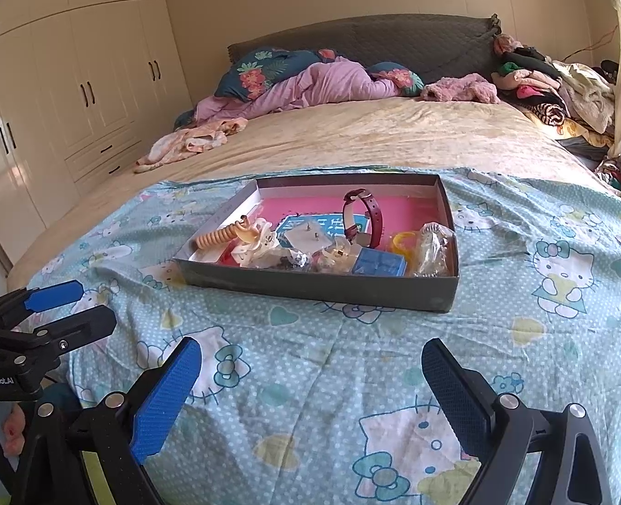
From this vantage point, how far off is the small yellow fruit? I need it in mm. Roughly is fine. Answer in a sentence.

I can't spot any small yellow fruit.

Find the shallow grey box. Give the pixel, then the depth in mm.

(313, 291), 258 millimeters

